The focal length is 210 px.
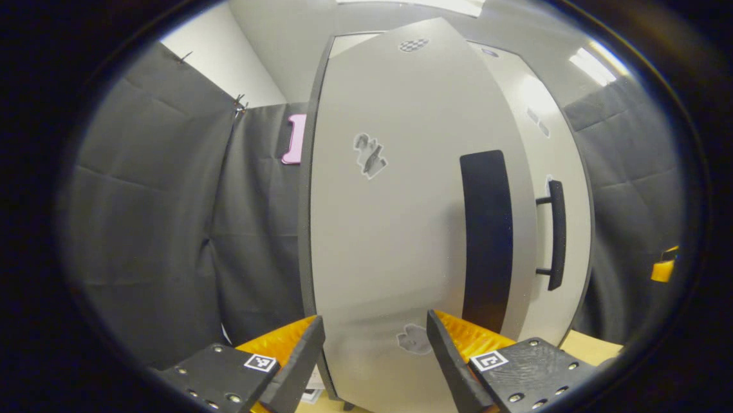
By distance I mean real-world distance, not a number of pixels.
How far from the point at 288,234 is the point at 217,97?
1.051 m

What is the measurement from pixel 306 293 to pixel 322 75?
47.0 centimetres

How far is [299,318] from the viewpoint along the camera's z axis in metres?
0.778

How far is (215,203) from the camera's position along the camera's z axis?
84.8 cm

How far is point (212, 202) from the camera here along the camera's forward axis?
0.827 m

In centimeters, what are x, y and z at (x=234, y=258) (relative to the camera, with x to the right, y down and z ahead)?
(-62.3, 26.9, 79.8)

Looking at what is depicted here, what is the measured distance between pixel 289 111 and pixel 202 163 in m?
0.632

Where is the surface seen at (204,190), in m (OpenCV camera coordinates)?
(-0.796, -0.098, 0.784)

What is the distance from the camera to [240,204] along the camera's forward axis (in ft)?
2.898

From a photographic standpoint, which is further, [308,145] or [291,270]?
[291,270]

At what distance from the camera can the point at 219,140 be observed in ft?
2.931

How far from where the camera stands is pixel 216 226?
2.677 ft

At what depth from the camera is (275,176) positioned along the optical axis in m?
0.965

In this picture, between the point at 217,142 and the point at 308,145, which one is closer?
the point at 308,145

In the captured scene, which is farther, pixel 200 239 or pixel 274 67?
pixel 274 67

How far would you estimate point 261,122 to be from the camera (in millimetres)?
1045

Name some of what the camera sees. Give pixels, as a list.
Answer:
- cabinet (408, 236)

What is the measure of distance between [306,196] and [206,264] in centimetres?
83.3
